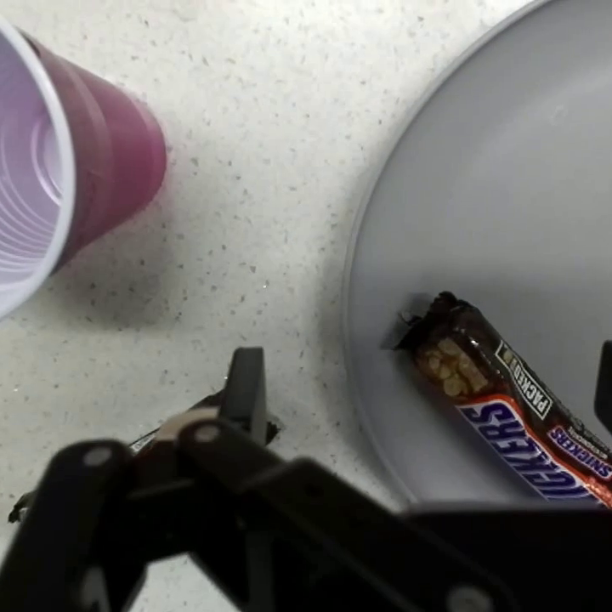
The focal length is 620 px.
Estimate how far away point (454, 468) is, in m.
0.277
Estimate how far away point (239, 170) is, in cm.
26.3
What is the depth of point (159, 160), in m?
0.253
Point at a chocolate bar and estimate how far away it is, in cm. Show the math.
Pixel: (541, 440)
Edge pixels: (496, 451), (553, 395)
Size in pixels = √((553 - 496)² + (451 - 395)²) = 80 px
Real size ≈ 3.4 cm
Distance from the camera = focal length · real size / size in pixels = 620 · 3.4 / 80 = 26.4 cm
